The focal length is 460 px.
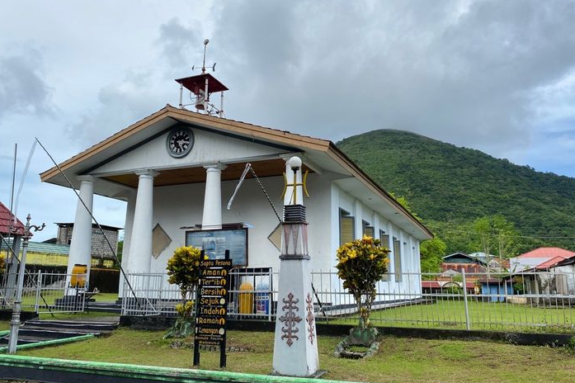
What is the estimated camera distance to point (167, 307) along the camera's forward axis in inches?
476

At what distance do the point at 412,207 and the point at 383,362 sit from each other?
56.6 m

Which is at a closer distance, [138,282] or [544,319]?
[544,319]

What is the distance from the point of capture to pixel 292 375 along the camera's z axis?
20.9 feet

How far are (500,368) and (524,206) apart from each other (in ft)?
209

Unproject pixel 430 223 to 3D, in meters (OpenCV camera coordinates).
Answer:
(18.83, 4.19, 60.43)

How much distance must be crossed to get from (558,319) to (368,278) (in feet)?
16.6

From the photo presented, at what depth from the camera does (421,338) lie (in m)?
8.94

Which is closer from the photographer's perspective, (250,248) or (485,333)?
(485,333)

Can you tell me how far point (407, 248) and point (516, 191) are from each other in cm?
4931

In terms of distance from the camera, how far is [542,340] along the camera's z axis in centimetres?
817

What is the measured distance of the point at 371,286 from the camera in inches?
352

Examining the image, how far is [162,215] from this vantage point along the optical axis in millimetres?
17075

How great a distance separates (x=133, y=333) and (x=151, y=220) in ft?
15.8

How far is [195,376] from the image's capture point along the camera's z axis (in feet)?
20.0

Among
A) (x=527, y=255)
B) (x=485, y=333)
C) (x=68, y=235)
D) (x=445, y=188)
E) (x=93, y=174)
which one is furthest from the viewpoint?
(x=445, y=188)

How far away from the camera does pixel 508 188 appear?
228 feet

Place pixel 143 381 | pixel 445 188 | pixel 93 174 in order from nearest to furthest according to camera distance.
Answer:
pixel 143 381 < pixel 93 174 < pixel 445 188

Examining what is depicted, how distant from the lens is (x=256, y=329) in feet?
34.0

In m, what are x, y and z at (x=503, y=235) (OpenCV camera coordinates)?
(21.41, 4.37, 45.37)

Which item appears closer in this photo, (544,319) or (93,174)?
(544,319)

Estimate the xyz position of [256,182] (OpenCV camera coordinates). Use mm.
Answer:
(-1078, -326, 15725)

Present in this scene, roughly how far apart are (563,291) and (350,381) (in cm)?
703
